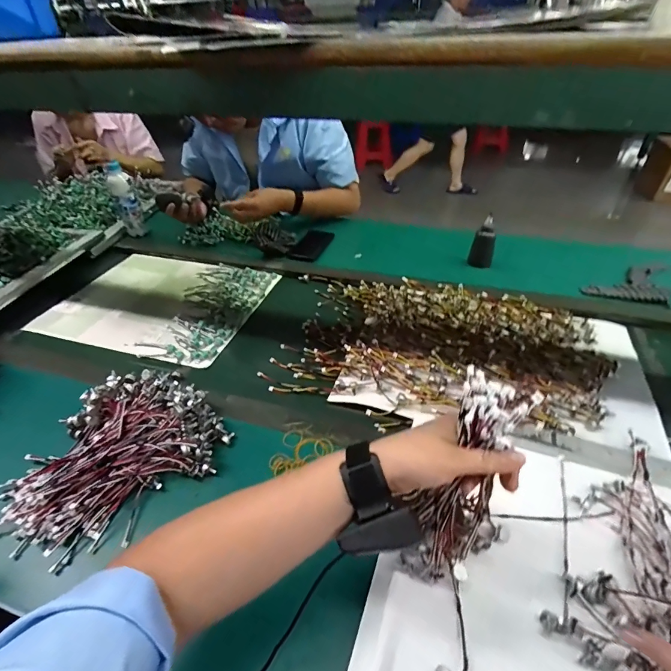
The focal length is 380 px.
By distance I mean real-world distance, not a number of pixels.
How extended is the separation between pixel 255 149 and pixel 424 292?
67.1cm

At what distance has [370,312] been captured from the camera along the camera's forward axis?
2.673ft

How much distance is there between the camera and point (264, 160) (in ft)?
3.642

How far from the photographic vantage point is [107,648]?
24.1 cm

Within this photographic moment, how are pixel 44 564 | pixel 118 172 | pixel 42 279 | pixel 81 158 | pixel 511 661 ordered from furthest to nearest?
pixel 81 158
pixel 118 172
pixel 42 279
pixel 44 564
pixel 511 661

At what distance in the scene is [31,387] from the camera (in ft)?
2.094

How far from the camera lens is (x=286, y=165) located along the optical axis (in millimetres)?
1121

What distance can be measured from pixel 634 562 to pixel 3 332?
1.095m

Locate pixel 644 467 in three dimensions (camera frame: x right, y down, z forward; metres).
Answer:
(0.395, 0.168, 0.492)

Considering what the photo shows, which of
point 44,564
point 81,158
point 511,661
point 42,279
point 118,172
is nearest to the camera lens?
point 511,661

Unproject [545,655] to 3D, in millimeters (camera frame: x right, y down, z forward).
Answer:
(206, 315, 378)

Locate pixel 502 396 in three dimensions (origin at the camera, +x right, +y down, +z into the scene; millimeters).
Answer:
(135, 49, 311)

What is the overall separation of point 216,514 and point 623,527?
0.471 metres

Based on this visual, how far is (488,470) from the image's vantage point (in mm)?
323

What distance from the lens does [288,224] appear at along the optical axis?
1.156 meters

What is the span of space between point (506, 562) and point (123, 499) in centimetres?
47.6

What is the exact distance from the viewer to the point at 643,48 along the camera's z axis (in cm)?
26.1

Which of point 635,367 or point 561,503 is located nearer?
point 561,503

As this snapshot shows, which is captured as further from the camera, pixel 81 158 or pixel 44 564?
pixel 81 158

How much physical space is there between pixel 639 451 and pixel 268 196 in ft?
3.004

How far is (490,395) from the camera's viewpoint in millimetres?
309

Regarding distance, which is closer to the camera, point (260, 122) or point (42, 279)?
point (42, 279)

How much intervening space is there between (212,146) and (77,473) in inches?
38.35
